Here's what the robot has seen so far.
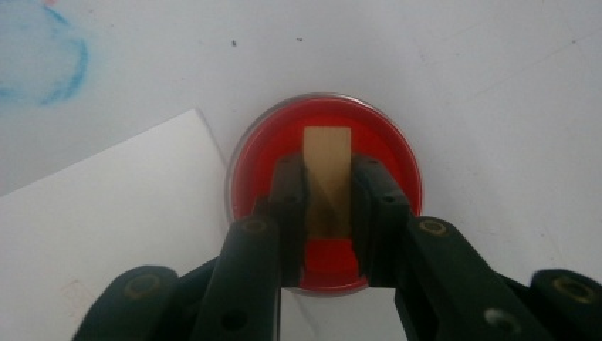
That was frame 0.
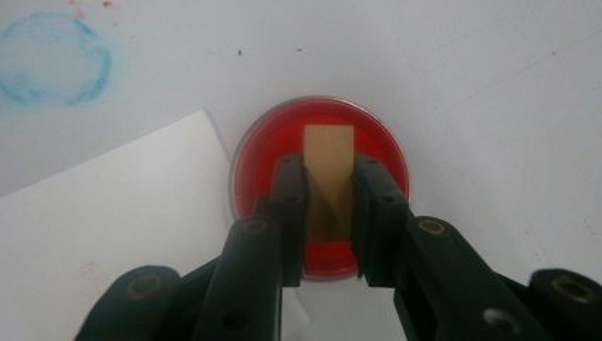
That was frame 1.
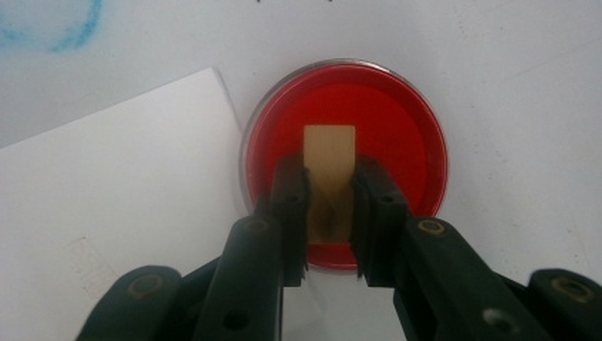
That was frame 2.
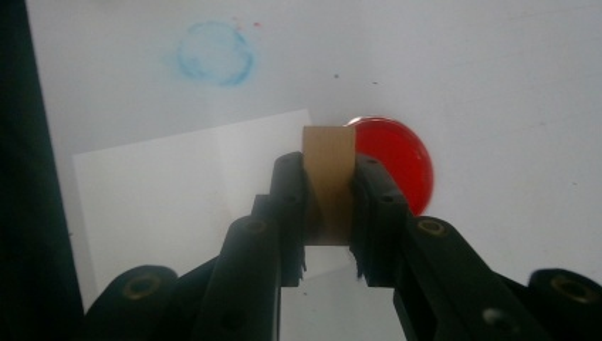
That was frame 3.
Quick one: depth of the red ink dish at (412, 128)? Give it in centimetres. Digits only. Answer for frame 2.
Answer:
11.7
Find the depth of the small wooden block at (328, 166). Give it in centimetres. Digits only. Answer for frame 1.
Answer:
9.2
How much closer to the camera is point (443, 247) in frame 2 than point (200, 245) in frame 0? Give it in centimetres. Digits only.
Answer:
6.2
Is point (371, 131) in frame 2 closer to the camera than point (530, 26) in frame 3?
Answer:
yes
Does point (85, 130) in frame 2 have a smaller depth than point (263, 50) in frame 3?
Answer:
yes
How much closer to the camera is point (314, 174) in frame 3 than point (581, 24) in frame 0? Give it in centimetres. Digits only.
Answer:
6.9
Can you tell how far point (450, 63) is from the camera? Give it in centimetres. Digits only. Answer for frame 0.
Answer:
14.8
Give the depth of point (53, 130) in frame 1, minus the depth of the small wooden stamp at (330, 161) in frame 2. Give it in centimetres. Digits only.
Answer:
4.4
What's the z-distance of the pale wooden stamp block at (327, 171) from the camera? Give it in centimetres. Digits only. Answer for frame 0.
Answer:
9.2
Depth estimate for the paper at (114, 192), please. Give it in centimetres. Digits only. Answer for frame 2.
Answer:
11.7
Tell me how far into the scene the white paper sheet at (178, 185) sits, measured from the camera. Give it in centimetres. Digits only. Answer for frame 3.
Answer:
19.1
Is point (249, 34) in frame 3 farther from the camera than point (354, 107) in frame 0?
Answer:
yes
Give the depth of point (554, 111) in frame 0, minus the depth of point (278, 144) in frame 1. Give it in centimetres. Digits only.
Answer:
2.0
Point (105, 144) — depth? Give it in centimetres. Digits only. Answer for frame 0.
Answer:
12.4
